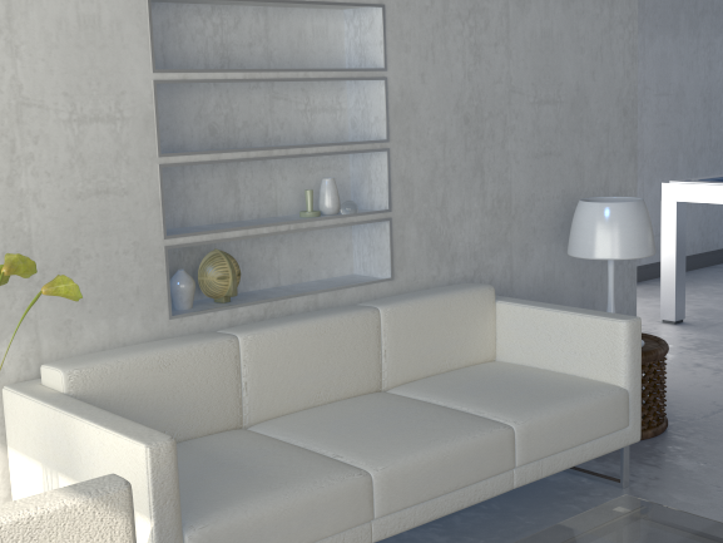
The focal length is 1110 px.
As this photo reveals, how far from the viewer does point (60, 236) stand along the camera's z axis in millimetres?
3247

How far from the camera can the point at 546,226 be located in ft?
15.2

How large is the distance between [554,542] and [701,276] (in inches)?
215

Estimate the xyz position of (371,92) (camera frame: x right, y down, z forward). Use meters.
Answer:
(0.04, -0.65, 4.03)

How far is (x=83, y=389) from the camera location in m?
3.08

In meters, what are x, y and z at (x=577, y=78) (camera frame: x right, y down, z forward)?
(0.91, -0.81, 4.65)

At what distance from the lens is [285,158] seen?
3.99 metres

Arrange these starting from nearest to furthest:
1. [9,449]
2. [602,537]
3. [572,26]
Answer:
[602,537] < [9,449] < [572,26]

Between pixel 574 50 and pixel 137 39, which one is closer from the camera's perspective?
pixel 137 39

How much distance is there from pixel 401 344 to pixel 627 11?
2.00 meters

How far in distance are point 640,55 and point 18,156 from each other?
17.7ft

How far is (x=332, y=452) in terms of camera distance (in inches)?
124

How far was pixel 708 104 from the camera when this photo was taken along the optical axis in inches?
321

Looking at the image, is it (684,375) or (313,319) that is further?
(684,375)

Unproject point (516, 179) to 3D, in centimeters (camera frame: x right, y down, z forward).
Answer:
(63, -37, 447)

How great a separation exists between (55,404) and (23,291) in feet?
1.39

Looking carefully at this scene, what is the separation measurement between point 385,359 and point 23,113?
55.5 inches

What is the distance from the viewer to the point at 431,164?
4.16m

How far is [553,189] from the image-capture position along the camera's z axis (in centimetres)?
462

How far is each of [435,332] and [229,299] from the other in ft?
2.40

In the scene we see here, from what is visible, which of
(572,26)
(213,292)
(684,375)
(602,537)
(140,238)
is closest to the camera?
(602,537)

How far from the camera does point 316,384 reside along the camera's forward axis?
141 inches
